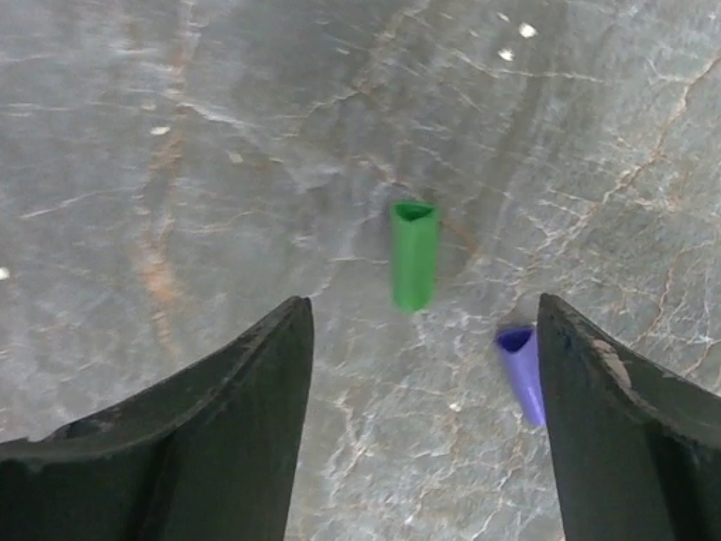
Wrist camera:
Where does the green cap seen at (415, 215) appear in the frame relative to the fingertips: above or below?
above
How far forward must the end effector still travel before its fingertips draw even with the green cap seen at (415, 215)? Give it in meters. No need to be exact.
0.03
